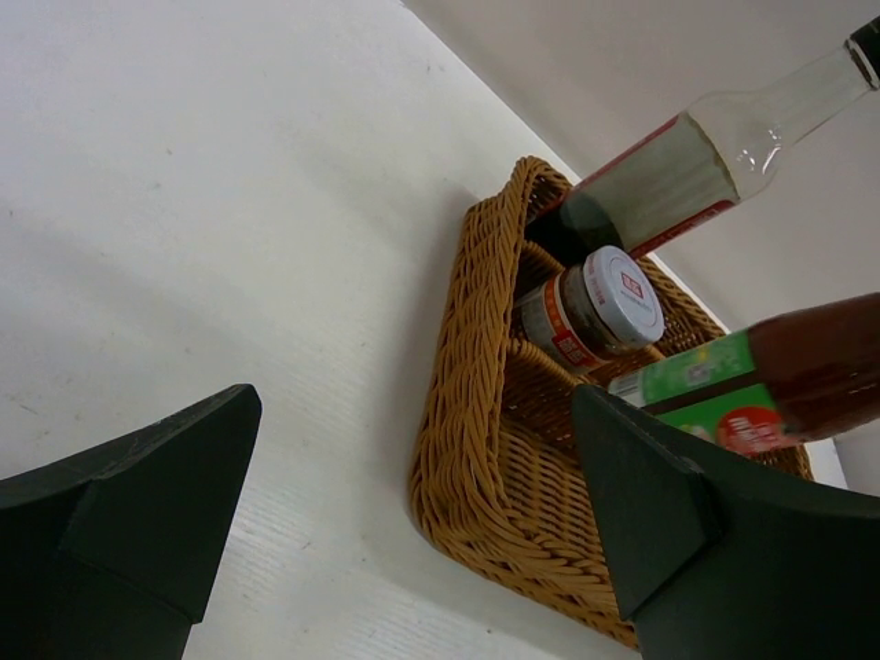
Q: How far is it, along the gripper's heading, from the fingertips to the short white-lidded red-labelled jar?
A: ~11.2 centimeters
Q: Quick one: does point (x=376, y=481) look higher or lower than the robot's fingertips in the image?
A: lower
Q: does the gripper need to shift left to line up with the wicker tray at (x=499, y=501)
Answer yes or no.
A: no
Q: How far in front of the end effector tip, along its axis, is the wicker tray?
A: ~0.9 centimeters
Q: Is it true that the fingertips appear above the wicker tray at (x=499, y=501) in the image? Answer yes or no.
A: yes
